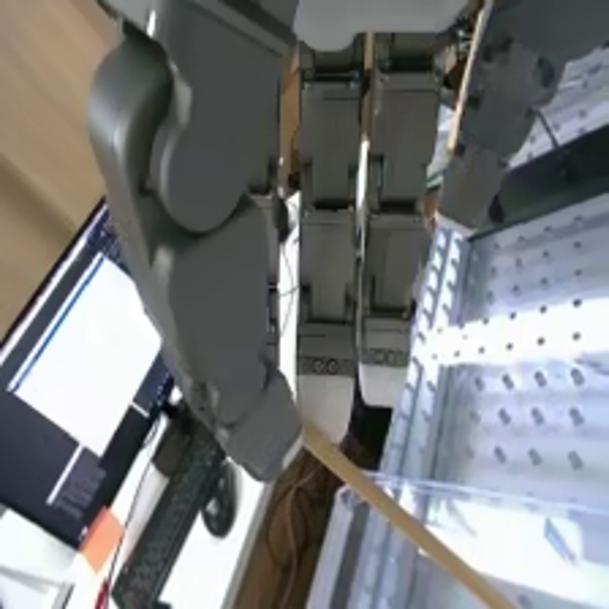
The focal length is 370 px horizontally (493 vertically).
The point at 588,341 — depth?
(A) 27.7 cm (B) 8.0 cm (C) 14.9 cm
A

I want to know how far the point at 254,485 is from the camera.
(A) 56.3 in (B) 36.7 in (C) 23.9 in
C

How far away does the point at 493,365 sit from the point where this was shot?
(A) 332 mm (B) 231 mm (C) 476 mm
A

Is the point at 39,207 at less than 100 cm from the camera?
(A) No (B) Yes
A

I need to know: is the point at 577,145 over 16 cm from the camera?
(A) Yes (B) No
A

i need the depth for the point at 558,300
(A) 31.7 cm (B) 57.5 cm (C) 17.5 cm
A

